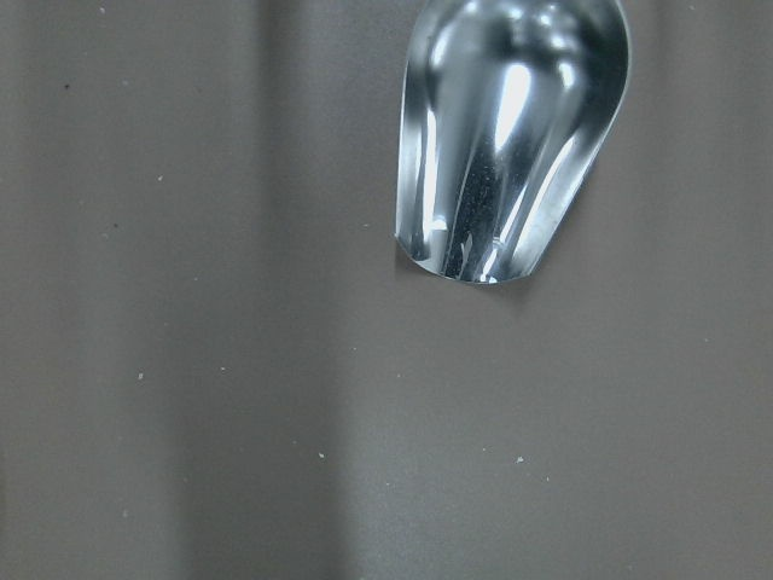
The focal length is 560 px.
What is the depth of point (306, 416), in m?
0.287
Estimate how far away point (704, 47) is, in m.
0.276
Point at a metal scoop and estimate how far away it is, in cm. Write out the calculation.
Position in the image: (516, 81)
Endpoints: (401, 131), (601, 145)
Apparent size = sqrt((601 - 401)**2 + (145 - 131)**2) = 200 px
Real size ~ 9.1 cm
Distance = focal length * real size / apparent size = 560 * 9.1 / 200 = 25.5 cm
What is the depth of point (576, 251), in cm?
28.1
